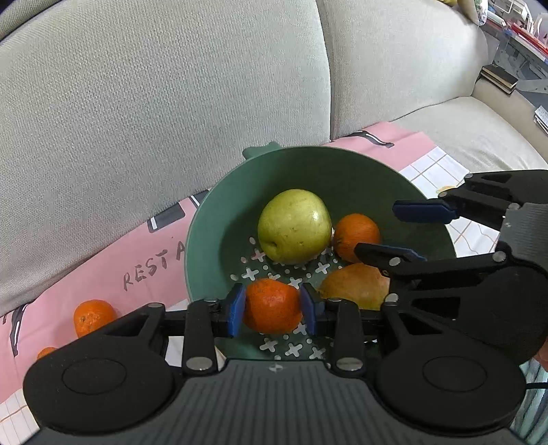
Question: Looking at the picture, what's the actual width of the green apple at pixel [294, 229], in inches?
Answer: 2.4 in

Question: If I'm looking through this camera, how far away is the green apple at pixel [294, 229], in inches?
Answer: Its depth is about 7.8 in.

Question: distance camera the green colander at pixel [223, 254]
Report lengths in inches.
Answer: Roughly 8.2 in.

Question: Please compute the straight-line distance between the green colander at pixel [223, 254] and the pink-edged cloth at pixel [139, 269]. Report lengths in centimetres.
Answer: roughly 9.7 cm

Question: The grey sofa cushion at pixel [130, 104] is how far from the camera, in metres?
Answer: It's roughly 0.201 m from the lens.

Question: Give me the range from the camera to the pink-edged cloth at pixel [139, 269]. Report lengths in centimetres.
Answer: It's about 22.8 cm away.

